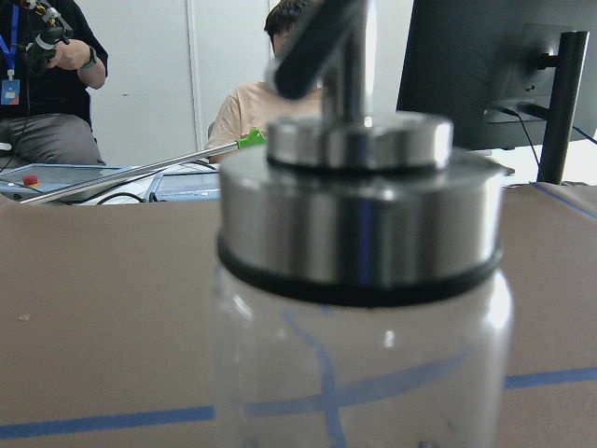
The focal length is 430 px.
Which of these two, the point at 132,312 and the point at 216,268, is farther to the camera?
the point at 216,268

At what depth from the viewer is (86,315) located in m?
0.341

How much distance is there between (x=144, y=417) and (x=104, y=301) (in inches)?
5.69

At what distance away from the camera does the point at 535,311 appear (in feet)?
1.145

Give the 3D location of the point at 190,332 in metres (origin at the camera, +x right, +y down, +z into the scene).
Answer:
(-0.081, 0.082, 0.320)

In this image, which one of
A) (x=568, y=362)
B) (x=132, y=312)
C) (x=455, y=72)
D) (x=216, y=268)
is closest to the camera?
(x=568, y=362)

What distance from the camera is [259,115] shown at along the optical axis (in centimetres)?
147.7

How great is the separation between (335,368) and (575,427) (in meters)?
0.136

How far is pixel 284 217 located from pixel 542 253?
31.8 cm

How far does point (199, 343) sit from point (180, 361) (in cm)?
2.2

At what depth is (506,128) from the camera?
80.6 cm

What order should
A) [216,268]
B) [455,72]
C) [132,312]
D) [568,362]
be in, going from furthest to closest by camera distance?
[455,72] > [216,268] > [132,312] > [568,362]

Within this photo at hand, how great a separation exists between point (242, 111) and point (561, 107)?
1.012 meters

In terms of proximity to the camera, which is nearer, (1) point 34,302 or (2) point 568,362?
(2) point 568,362

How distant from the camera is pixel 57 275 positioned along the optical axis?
0.402 meters

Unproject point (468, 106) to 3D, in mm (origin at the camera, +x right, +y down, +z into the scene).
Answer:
(296, -202, 754)

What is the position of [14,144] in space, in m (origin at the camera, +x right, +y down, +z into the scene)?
(-0.945, -0.260, 1.426)

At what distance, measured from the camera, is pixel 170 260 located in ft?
1.423

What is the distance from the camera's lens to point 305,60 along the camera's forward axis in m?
0.247

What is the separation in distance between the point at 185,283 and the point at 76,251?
0.479ft

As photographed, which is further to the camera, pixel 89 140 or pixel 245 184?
pixel 89 140

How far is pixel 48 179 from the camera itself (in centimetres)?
98.9

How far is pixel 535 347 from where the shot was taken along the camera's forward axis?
30.4 cm
